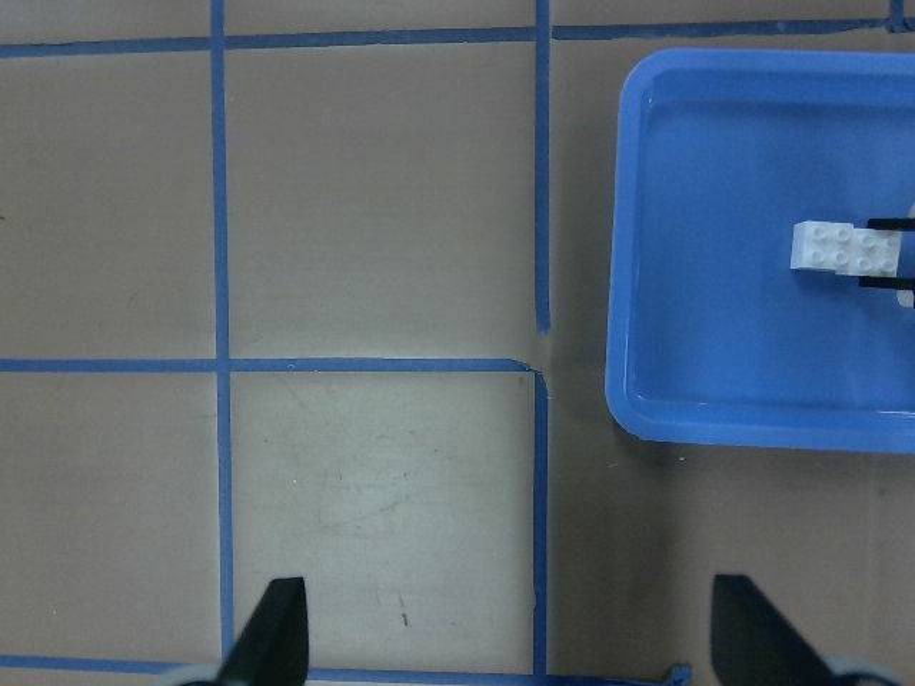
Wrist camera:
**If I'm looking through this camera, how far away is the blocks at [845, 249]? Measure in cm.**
Looks like 45.1 cm.

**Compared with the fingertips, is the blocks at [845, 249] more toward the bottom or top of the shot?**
The blocks at [845, 249] is closer to the top edge than the fingertips.

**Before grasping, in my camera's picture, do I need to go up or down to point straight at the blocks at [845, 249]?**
Up, in the camera frame.

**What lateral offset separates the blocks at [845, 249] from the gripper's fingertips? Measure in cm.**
Looks like 24.7 cm to the right.

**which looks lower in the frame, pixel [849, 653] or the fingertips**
Pixel [849, 653] is lower in the frame.

